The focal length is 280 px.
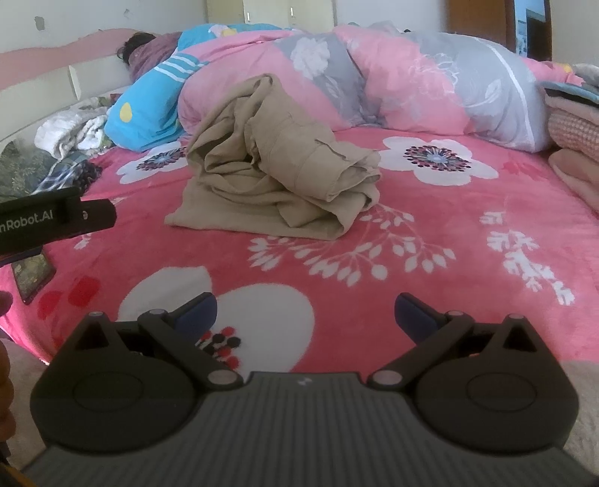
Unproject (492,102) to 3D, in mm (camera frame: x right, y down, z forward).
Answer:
(409, -283, 457)

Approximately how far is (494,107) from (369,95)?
29.1cm

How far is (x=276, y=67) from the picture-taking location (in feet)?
1.807

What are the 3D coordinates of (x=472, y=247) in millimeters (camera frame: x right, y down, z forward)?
(179, 16, 259)

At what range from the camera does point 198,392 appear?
53 millimetres

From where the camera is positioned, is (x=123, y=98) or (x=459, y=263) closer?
(x=459, y=263)

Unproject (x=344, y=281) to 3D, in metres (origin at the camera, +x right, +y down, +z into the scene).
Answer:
(0.035, 0.044, 0.242)

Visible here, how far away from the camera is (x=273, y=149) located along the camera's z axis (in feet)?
0.930

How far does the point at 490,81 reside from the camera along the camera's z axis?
43.6 centimetres

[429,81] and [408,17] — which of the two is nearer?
[429,81]

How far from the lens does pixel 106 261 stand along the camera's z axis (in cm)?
28.7

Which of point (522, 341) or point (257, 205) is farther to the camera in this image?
point (257, 205)

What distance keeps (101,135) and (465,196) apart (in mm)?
1050

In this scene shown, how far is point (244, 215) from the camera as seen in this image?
0.342 meters

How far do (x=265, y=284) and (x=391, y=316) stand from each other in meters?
0.113

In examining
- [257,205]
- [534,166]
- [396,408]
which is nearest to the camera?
[396,408]

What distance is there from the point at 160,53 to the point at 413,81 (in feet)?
3.610

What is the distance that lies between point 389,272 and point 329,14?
7.399ft

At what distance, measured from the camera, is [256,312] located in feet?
0.729

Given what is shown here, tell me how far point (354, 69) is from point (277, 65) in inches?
6.82

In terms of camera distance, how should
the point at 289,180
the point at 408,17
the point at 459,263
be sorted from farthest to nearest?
the point at 408,17, the point at 289,180, the point at 459,263

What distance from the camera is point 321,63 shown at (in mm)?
538

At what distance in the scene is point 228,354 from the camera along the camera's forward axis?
191mm
